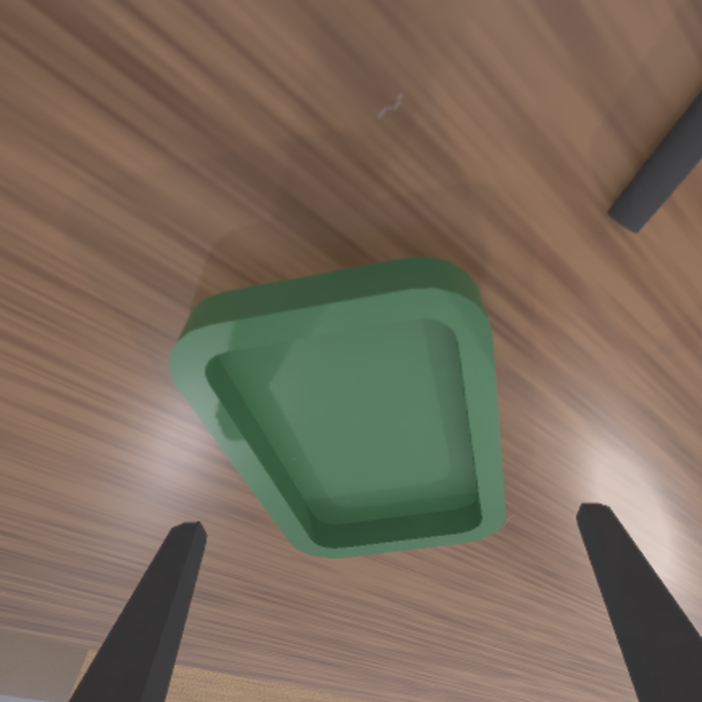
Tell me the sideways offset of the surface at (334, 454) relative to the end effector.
1.5 centimetres left

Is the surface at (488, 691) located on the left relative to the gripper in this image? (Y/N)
N

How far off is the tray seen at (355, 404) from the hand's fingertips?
approximately 2.8 centimetres

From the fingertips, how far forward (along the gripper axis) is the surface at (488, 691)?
approximately 3.0 centimetres

